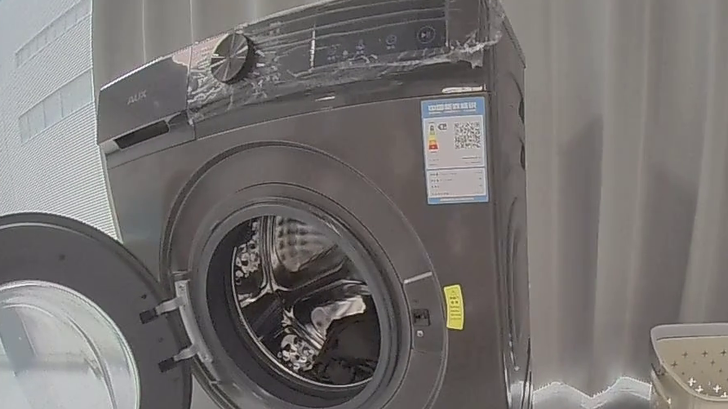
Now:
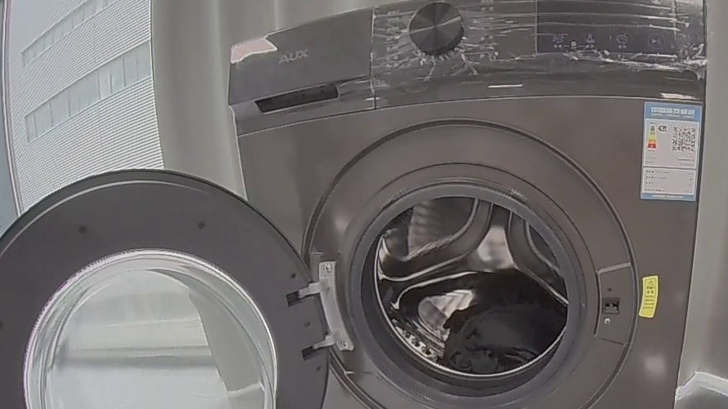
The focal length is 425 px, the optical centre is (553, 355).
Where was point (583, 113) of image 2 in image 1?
[363, 121]
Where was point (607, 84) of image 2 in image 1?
[384, 89]
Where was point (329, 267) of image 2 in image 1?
[183, 285]
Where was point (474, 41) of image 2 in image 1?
[263, 65]
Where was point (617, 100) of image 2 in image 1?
[395, 104]
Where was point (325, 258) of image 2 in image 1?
[181, 277]
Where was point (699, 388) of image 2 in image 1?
[622, 394]
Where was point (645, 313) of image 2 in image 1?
[453, 325]
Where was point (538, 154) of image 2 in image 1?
[329, 168]
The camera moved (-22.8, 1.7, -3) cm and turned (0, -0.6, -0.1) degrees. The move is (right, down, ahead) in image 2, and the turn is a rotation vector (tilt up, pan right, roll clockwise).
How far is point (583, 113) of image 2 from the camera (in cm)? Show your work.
Match in image 1: (363, 121)
Lens distortion: too large to triangulate
Estimated depth ≈ 42.2 cm
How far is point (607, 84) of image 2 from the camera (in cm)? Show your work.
Match in image 1: (384, 89)
Lens distortion: too large to triangulate
Estimated depth ≈ 40.7 cm
